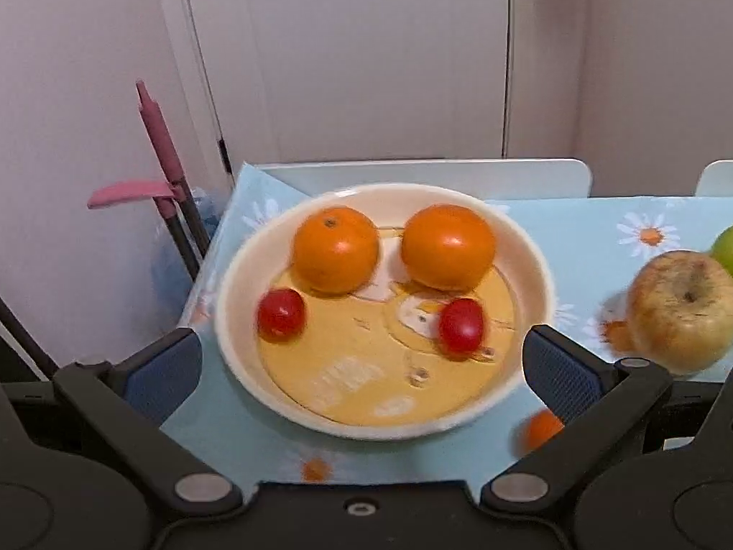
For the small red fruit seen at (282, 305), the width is 3 centimeters.
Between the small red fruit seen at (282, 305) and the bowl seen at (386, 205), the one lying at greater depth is the bowl.
